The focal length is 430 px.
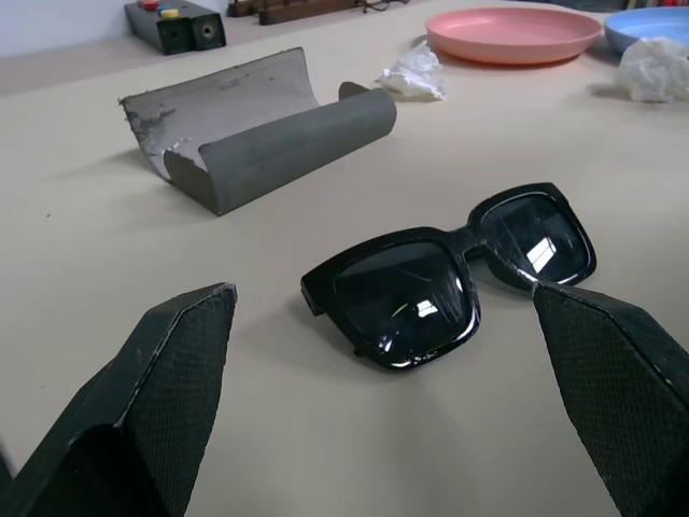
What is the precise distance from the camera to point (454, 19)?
0.533 meters

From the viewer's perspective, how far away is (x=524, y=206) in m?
0.194

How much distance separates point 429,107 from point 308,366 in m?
0.274

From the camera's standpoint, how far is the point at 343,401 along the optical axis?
0.144 meters

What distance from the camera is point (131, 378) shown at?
61mm

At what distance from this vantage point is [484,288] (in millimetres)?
186

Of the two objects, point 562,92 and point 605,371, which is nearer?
point 605,371

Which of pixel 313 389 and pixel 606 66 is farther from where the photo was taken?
pixel 606 66

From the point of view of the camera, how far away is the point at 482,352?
0.519 ft

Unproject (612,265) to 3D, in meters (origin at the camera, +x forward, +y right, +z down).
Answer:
(0.194, 0.125, 0.001)

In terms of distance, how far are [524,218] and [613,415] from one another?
0.133m

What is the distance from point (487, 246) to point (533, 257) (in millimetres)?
21

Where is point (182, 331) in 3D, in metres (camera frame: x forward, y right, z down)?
(0.072, -0.027, 0.012)

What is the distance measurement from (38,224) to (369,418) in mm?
218

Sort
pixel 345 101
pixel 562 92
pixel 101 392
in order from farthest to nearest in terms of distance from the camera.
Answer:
pixel 562 92 → pixel 345 101 → pixel 101 392

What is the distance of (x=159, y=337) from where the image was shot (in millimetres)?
68

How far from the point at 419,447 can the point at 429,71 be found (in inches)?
13.47

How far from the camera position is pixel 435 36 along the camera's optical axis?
45.2 centimetres

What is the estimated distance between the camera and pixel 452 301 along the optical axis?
0.161 m

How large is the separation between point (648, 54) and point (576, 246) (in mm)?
255

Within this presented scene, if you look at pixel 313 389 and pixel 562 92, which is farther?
pixel 562 92

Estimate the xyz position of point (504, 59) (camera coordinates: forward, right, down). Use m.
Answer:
(0.419, 0.163, -0.203)

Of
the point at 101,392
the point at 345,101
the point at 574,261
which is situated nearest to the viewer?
the point at 101,392
